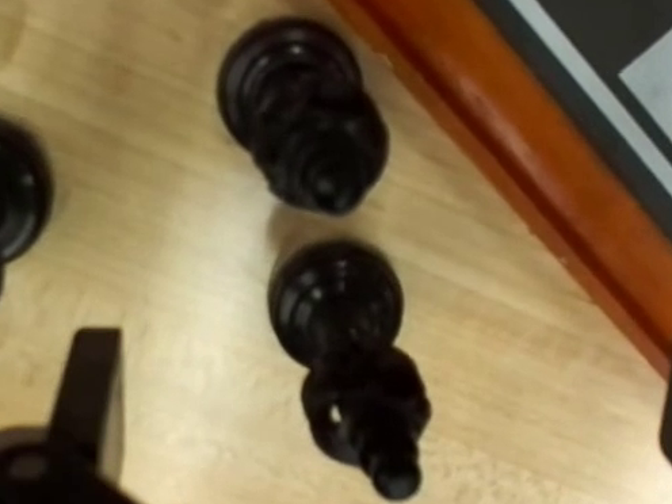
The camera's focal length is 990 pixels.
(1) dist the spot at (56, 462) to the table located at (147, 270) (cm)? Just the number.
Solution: 9.7
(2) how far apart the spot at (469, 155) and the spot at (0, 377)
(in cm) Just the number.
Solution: 11.0
